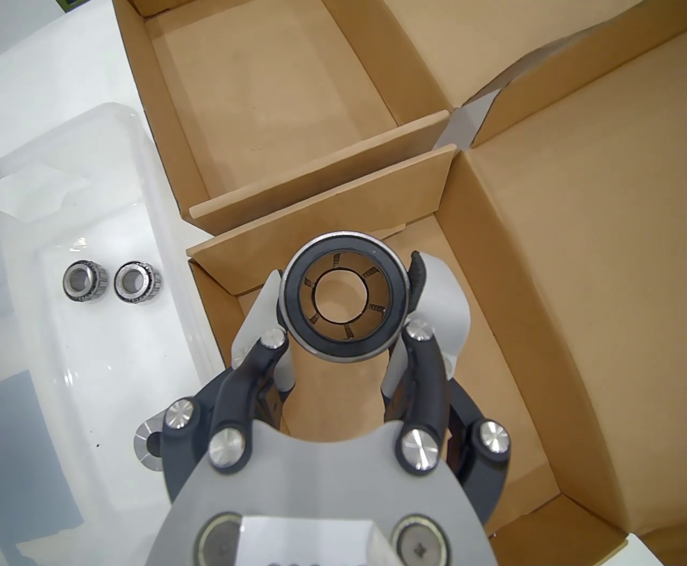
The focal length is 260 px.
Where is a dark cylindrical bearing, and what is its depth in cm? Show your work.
Position in the image: (84, 280)
Opposite edges: (63, 276), (106, 287)
Size in pixels = √((106 - 63)² + (287 - 276)²) = 44 px
Real size ≈ 4.0 cm
Depth = focal length × real size / size in pixels = 260 × 4.0 / 44 = 23.6 cm
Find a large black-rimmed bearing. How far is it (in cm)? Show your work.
Position in the image: (363, 336)
Opposite edges: (333, 361), (355, 232)
Size in pixels = √((355 - 333)² + (361 - 232)²) = 131 px
Real size ≈ 5.2 cm
Depth = focal length × real size / size in pixels = 260 × 5.2 / 131 = 10.3 cm
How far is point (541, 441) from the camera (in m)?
0.21
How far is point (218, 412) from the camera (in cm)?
6.6
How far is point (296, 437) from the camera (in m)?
0.22
